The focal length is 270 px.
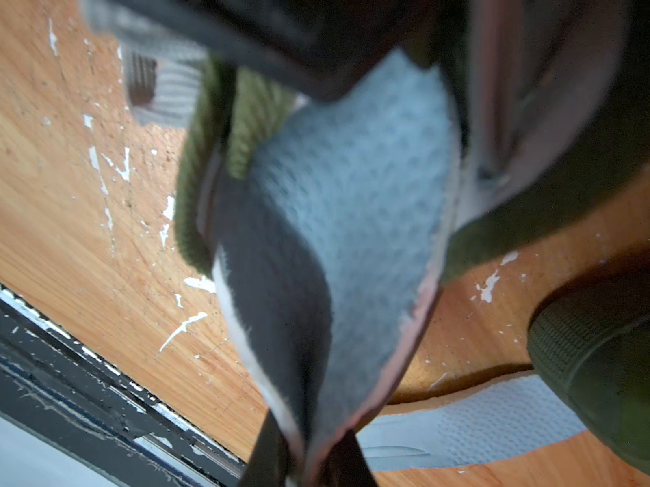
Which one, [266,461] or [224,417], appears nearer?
[266,461]

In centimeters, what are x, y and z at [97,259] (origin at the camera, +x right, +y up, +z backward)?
(-13.6, -0.9, -15.4)

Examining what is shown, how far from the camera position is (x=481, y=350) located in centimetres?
18.6

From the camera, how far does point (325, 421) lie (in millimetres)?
70

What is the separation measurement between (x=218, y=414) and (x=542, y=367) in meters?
0.222

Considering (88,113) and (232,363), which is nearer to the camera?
(88,113)

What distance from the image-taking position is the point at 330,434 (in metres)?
0.068

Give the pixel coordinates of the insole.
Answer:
(347, 202)

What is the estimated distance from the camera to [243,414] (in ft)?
0.703

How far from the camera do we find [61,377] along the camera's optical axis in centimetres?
20.1

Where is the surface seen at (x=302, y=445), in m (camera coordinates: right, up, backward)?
(-0.006, -0.047, -0.068)

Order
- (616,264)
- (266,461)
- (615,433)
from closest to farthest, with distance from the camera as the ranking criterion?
(266,461), (615,433), (616,264)

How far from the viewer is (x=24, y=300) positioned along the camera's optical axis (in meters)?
0.171

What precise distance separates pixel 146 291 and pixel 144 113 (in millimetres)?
99

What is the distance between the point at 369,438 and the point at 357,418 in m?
0.176

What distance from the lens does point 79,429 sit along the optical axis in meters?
0.223

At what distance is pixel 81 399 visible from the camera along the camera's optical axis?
0.213 m

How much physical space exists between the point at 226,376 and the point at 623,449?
21.3 centimetres
